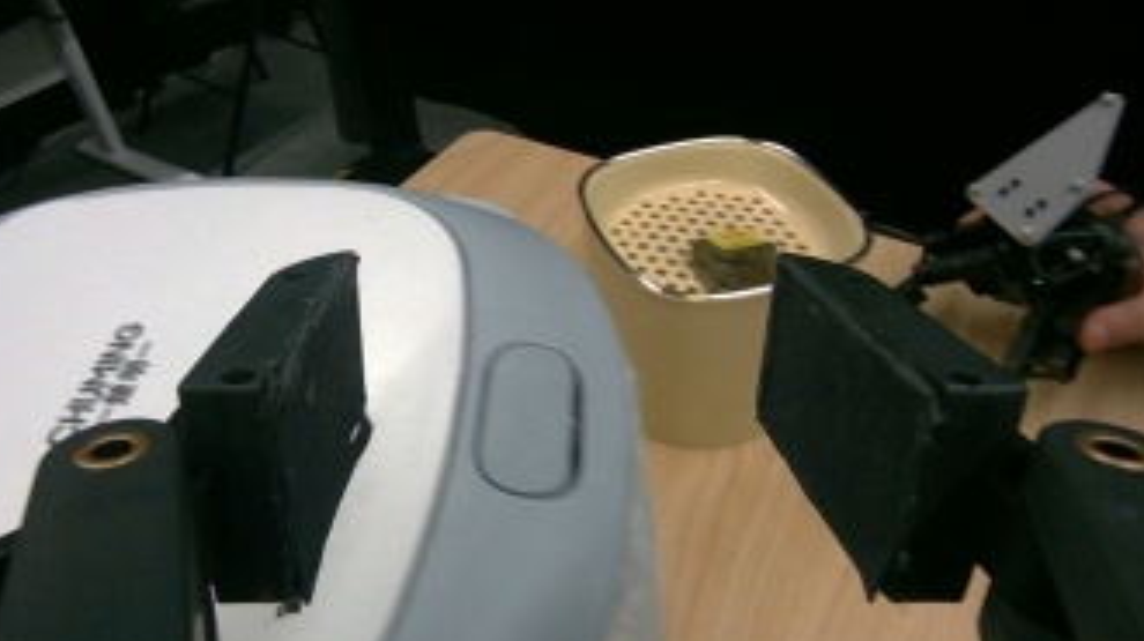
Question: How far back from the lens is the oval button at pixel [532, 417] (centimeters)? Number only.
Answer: 15.7

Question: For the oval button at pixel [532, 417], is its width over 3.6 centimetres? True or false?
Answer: False.

